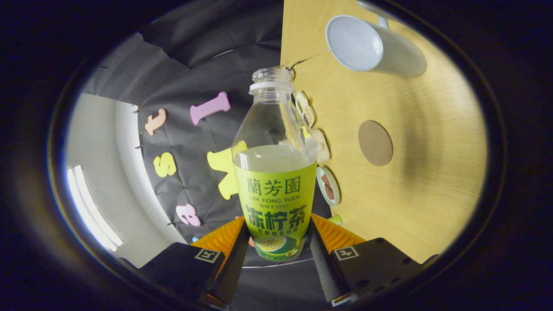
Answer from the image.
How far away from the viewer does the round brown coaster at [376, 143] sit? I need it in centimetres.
25.9 cm.
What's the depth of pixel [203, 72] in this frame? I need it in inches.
28.4 in.
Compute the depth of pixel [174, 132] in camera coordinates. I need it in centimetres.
82.0 cm.
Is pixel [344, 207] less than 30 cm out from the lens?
No.
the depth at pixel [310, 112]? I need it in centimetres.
56.6 cm.
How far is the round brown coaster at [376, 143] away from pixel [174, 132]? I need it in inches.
44.6 in.
